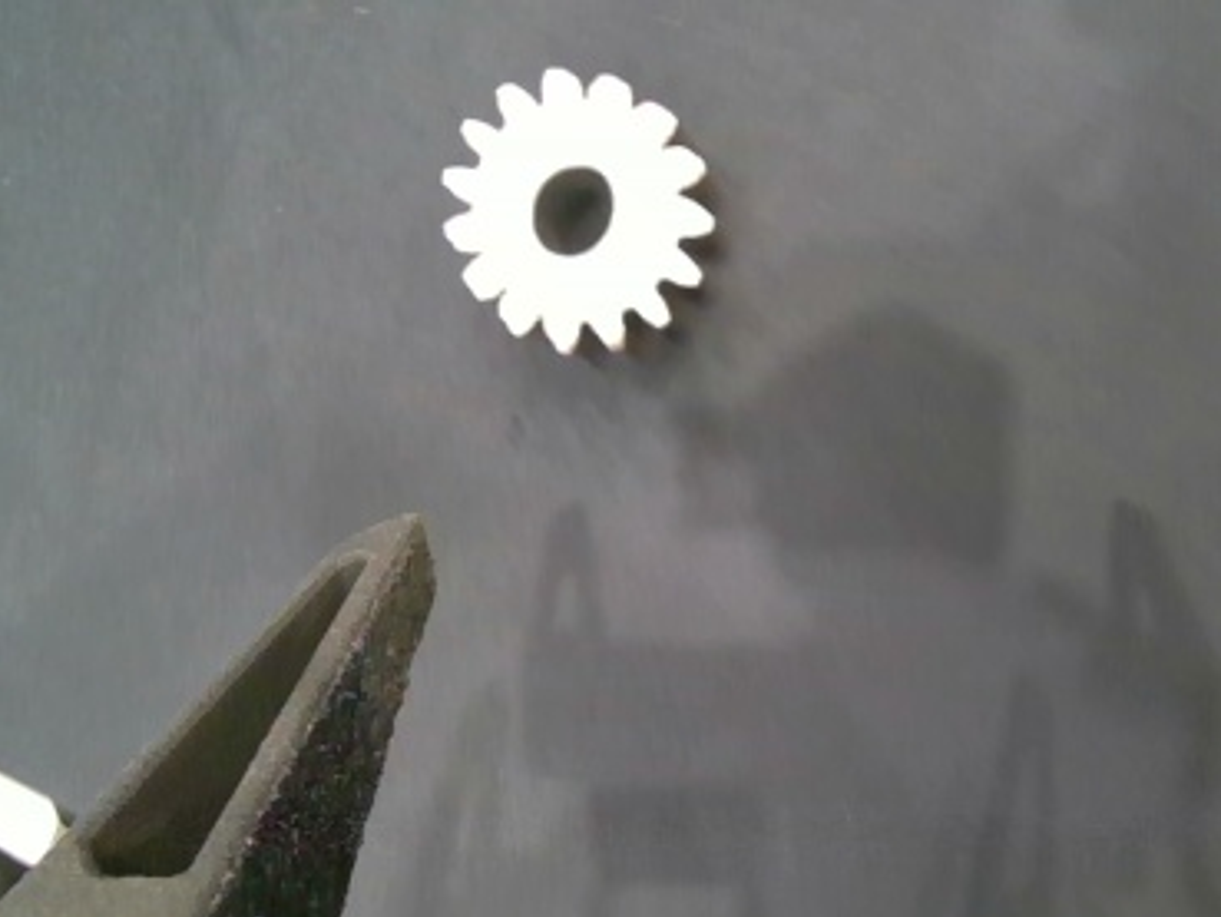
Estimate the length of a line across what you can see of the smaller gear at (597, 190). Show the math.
Physical size ≈ 4.0 cm
Edge pixels: (490, 299), (670, 118)
Size in pixels = √((670 − 490)² + (299 − 118)²) = 255 px
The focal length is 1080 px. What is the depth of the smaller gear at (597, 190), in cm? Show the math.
Depth = focal length × physical size ÷ size in pixels = 1080 × 4.0 ÷ 255 = 16.9 cm
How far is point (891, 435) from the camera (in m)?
0.20
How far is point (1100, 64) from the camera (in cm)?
18.0
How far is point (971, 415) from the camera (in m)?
0.19
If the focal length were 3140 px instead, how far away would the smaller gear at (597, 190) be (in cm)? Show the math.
Depth = focal length × physical size ÷ size in pixels = 3140 × 4.0 ÷ 255 = 49.3 cm
